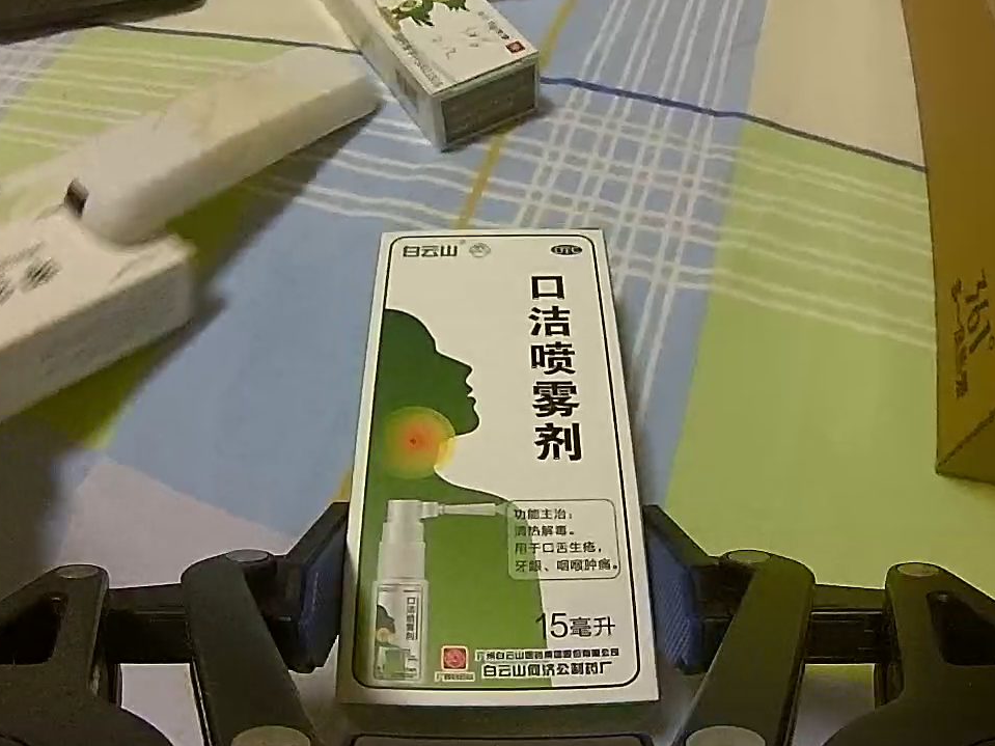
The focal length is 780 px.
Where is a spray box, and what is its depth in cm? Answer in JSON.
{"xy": [496, 580], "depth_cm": 12.0}
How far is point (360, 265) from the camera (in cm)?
22.2
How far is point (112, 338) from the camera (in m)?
0.187
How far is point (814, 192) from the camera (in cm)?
23.0
